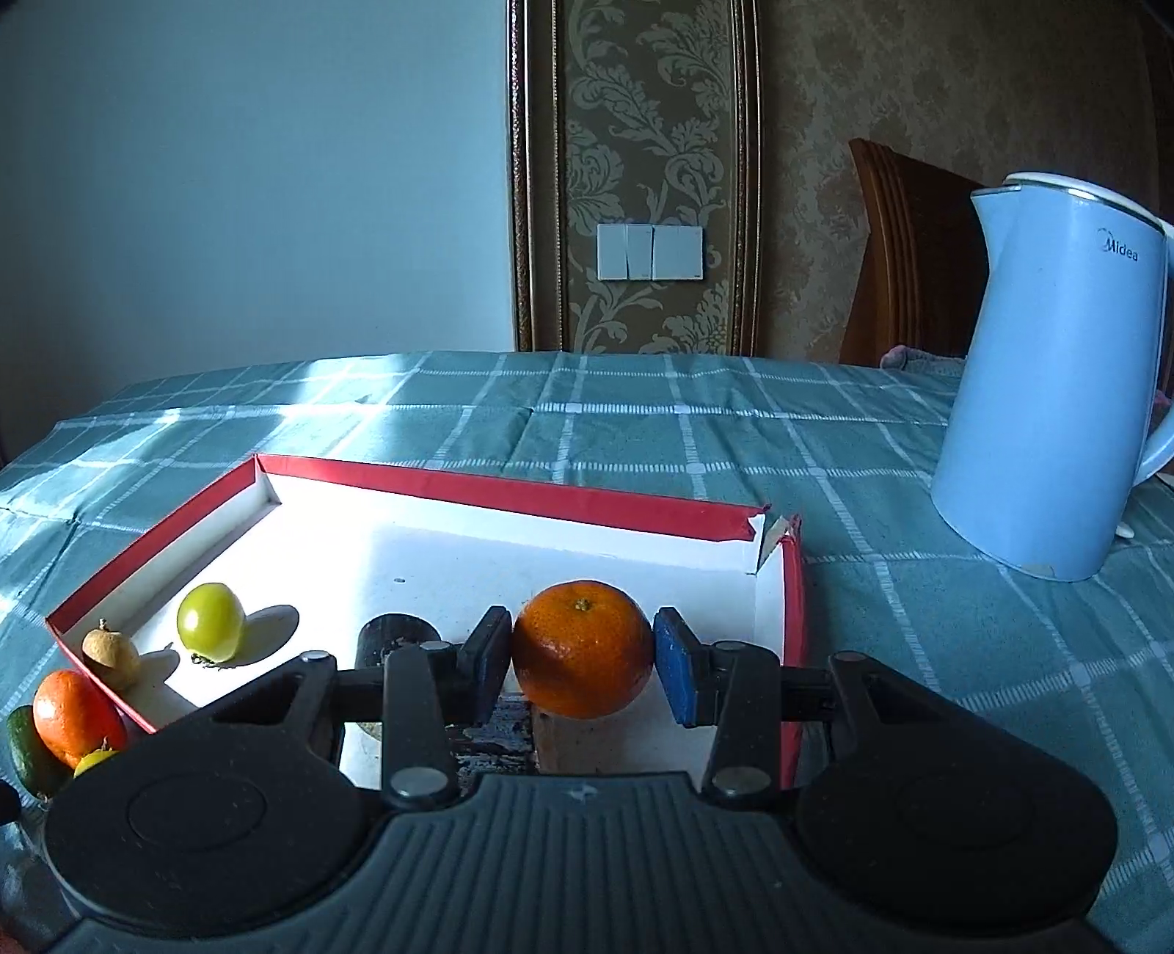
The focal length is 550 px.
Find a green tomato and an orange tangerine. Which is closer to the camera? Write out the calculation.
Green tomato: pixel (210, 621), depth ≈ 18.8 cm
Orange tangerine: pixel (580, 648), depth ≈ 12.2 cm
Comparison: 12.2 < 18.8
Answer: orange tangerine
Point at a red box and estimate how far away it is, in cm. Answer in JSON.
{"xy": [515, 492], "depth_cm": 27.6}
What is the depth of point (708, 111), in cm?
70.3
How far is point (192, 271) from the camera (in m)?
0.71
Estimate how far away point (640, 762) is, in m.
0.17
